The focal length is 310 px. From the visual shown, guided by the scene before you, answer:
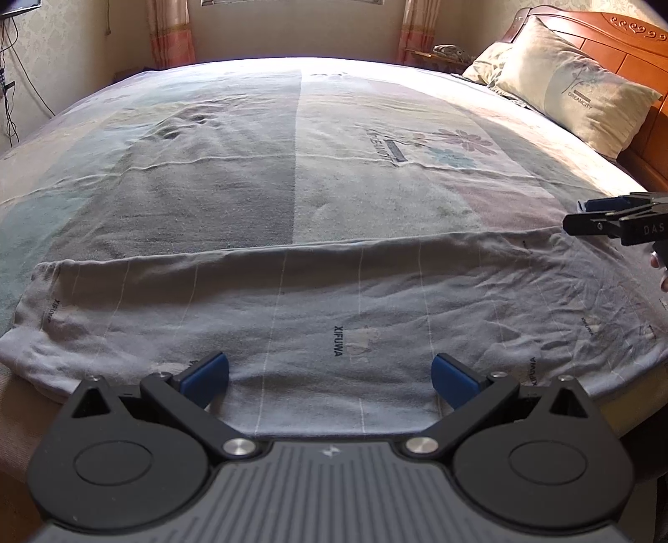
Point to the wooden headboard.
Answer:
[626,45]

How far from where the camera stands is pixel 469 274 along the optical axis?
0.683ft

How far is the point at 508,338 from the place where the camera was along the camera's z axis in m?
0.171

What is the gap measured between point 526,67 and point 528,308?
1220mm

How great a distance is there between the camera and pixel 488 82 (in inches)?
46.94

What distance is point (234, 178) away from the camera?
0.280 meters

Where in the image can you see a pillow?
(575, 104)

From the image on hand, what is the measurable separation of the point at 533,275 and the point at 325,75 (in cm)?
77.5

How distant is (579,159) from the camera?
521 millimetres

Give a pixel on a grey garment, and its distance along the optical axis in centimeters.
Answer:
(334, 301), 18.4 centimeters

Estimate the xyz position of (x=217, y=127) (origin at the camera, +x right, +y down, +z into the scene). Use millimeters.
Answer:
(-162, -221, 387)

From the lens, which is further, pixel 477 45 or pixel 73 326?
pixel 477 45

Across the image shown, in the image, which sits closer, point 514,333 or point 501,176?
point 514,333

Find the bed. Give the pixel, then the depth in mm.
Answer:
(208, 176), 284 mm

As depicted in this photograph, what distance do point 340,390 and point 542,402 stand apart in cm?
9.8

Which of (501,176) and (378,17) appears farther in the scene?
(378,17)

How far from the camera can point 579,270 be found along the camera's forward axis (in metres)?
0.224

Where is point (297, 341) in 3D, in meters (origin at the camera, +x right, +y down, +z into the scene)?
(-0.018, 0.032, 0.164)

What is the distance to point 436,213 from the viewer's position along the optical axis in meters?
0.266

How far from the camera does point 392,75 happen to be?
2.785ft

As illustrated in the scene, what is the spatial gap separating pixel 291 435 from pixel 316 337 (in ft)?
0.185
